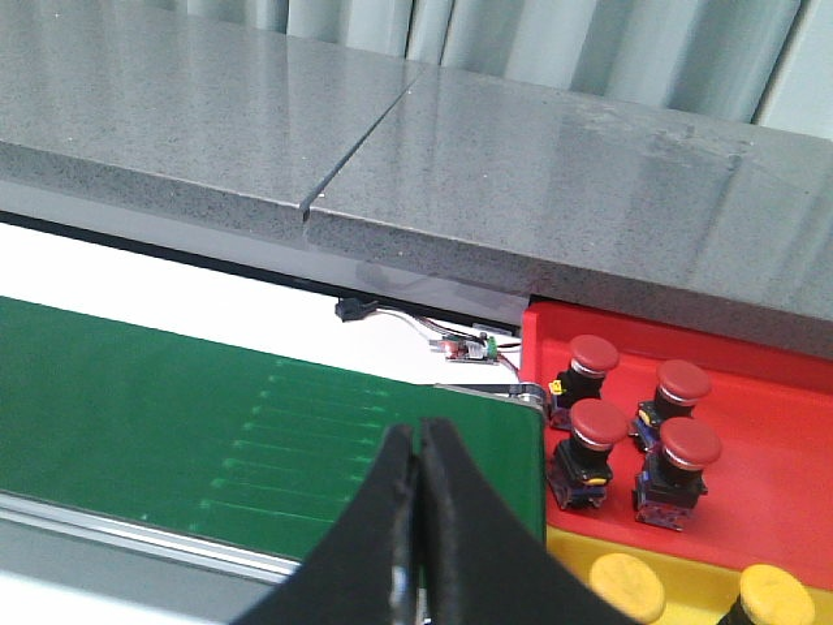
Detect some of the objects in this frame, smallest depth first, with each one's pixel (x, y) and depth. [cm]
green board: [257, 451]; 37.4 cm
yellow tray: [698, 593]; 40.0 cm
small metal electronic component: [669, 485]; 43.0 cm
small metal electronic component: [578, 473]; 43.2 cm
small metal electronic component: [682, 384]; 45.9 cm
small metal electronic component: [592, 357]; 47.4 cm
red tray: [769, 498]; 48.2 cm
small metal electronic component: [454, 349]; 58.3 cm
gray stone slab: [694, 222]; 67.6 cm

